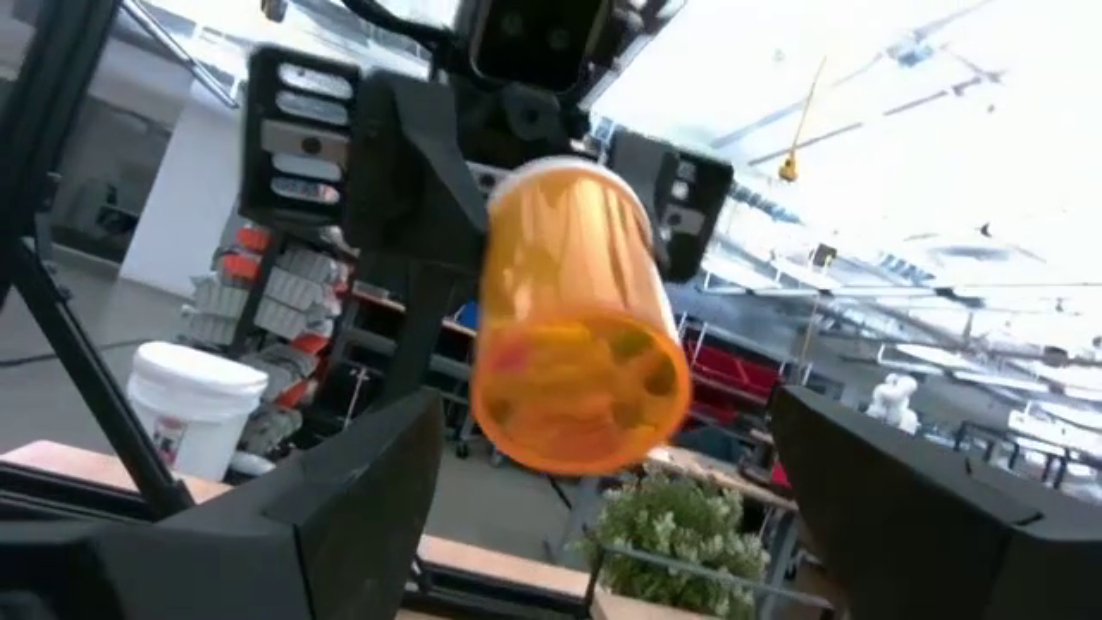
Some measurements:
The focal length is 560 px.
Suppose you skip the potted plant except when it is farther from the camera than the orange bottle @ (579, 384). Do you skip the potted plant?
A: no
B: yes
A: no
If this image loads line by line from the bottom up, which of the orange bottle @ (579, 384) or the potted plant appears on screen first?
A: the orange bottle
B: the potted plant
B: the potted plant
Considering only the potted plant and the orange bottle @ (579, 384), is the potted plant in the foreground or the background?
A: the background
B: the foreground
A: the background
